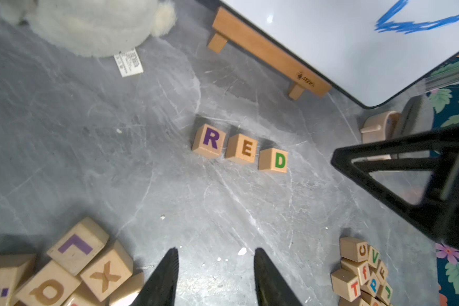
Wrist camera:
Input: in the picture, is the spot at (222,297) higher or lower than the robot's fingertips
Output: lower
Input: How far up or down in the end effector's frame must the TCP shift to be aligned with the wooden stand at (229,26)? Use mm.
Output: 124 millimetres up
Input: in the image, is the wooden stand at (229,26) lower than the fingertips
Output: no
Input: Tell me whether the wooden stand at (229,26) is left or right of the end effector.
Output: right
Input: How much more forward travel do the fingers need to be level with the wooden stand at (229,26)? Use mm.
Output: about 186 millimetres
